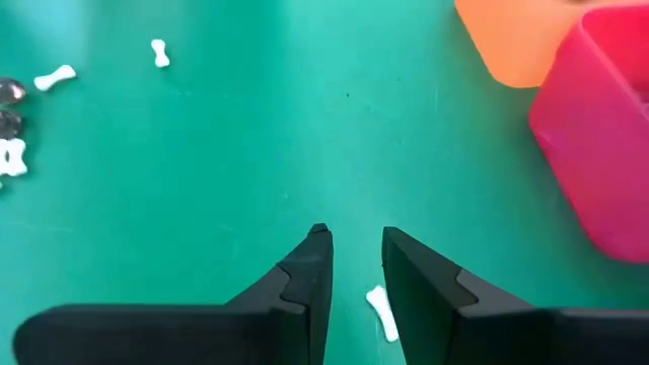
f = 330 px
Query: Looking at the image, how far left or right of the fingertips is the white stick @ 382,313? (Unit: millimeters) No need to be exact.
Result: Right by 18 millimeters.
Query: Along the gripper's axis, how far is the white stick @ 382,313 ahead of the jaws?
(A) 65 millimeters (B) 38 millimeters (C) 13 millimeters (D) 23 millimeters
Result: (B)
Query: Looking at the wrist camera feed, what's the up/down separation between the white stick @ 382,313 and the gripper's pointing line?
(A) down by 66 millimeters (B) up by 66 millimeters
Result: (A)
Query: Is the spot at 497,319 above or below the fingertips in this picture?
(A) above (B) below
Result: (B)
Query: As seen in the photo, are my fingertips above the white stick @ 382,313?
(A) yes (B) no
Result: (A)
